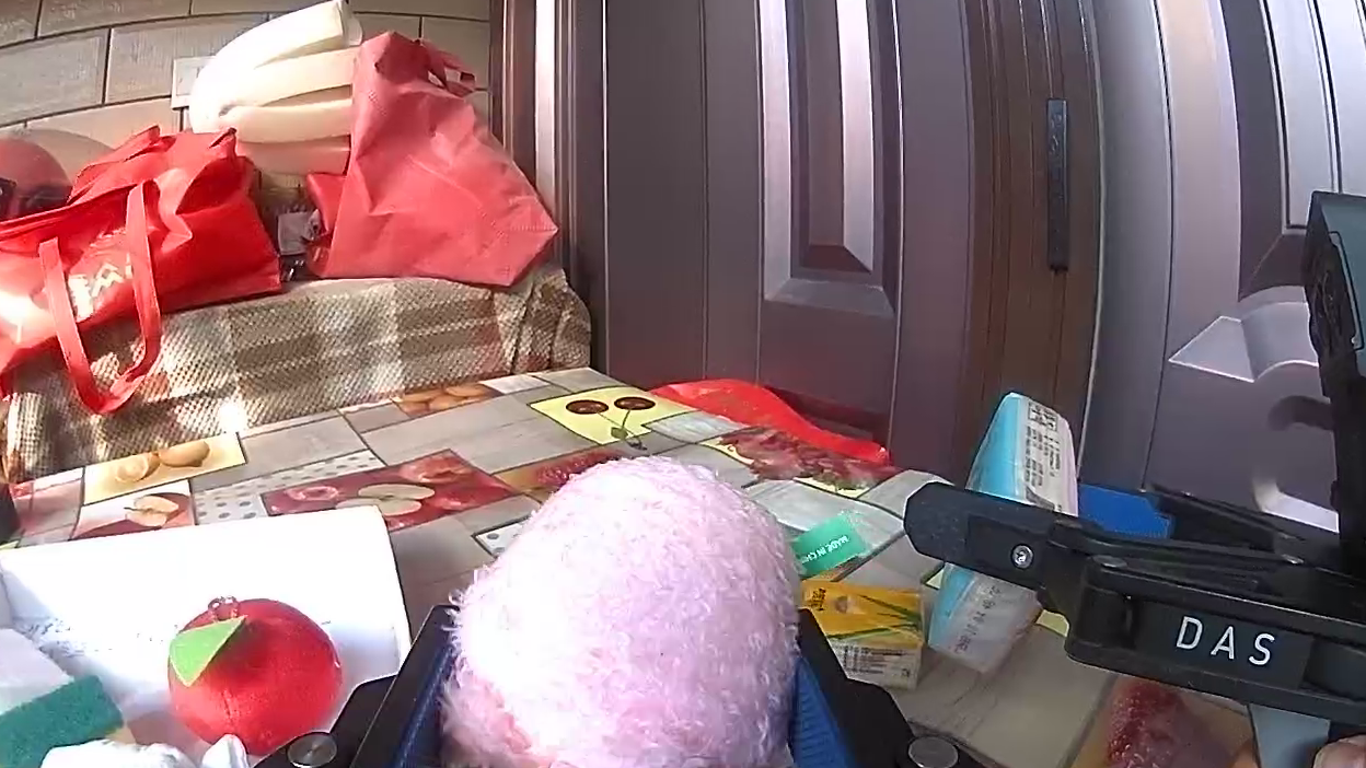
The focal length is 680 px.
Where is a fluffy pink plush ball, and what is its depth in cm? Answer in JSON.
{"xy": [629, 638], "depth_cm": 9.5}
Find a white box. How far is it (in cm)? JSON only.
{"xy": [101, 604], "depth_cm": 28.2}
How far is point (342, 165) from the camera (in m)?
0.789
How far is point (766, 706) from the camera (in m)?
0.094
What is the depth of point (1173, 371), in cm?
46.4
